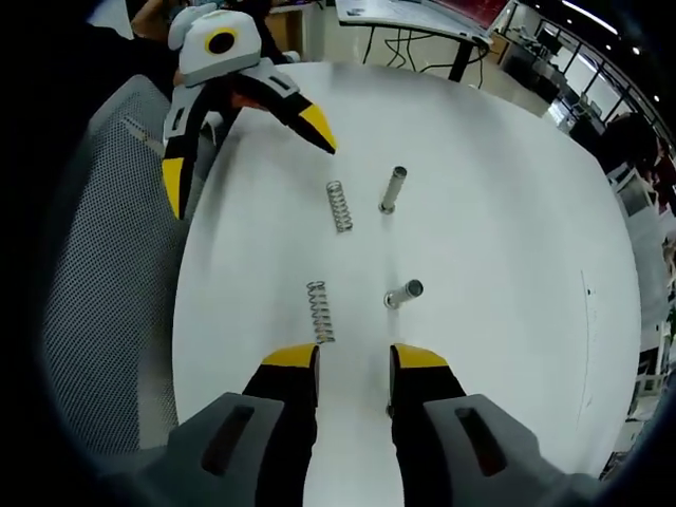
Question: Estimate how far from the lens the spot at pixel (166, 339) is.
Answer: 17.6 cm.

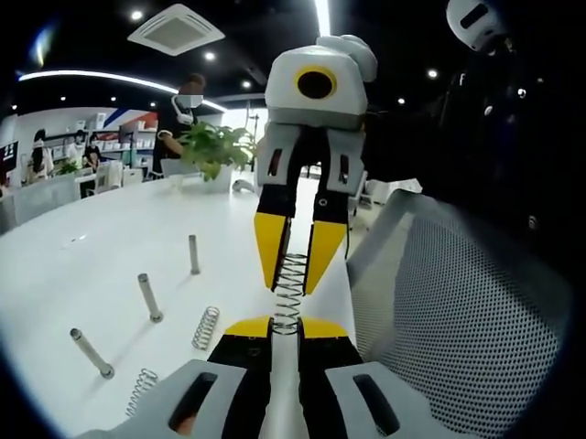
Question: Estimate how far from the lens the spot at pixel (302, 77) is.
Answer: 10.1 cm.

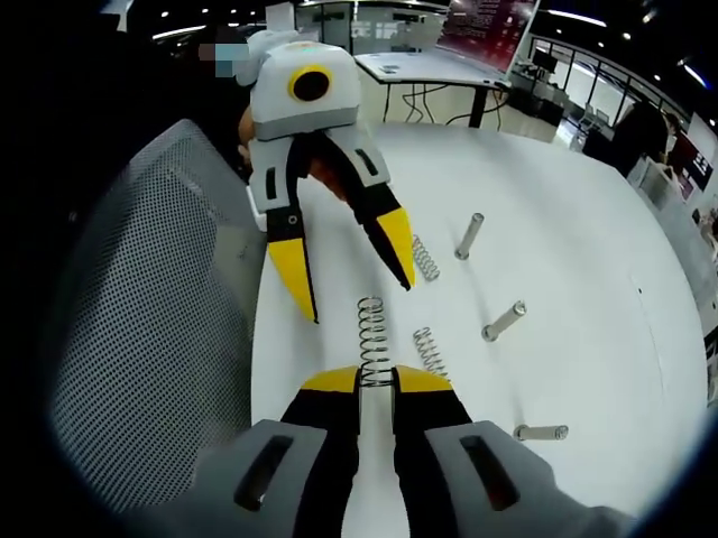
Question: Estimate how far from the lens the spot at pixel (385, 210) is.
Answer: 14.4 cm.

